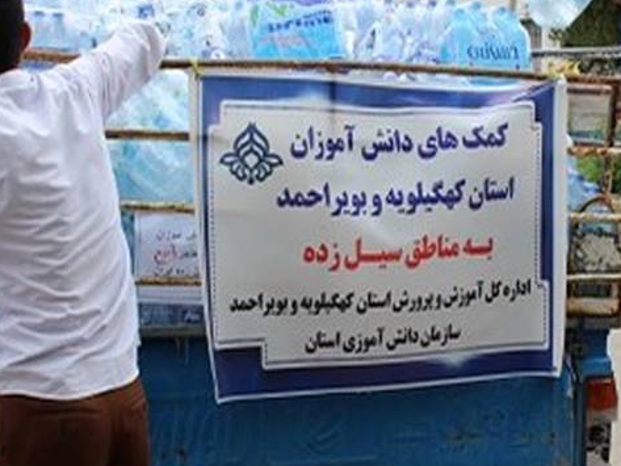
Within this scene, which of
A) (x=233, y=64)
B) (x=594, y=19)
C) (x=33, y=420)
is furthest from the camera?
(x=594, y=19)

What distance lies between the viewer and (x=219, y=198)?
3.28 metres

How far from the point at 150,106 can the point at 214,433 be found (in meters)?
0.89

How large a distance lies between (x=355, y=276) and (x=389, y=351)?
0.22 metres

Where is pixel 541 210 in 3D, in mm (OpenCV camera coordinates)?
(622, -61, 3511)

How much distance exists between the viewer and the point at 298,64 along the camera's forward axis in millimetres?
3338

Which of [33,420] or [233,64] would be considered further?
[233,64]

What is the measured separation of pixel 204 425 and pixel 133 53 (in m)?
0.96

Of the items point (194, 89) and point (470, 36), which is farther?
point (470, 36)

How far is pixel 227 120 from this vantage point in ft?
10.8

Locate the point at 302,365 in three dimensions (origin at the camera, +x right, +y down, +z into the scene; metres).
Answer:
(-0.02, 0.34, 3.36)

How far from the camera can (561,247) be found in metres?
3.53

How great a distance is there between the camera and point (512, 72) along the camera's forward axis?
11.4 ft

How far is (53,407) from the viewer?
2793 mm

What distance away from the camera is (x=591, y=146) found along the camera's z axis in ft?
12.0

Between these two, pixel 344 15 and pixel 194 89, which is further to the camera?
pixel 344 15

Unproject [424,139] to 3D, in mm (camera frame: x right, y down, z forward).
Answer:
(295, -240, 3395)

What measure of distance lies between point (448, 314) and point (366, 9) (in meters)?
1.02

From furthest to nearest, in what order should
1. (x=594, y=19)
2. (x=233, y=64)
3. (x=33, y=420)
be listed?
(x=594, y=19), (x=233, y=64), (x=33, y=420)

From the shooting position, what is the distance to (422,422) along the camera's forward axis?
3.53m

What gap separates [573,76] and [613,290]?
23.9 inches

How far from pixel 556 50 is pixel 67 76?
1756mm

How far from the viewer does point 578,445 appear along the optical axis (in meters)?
3.67
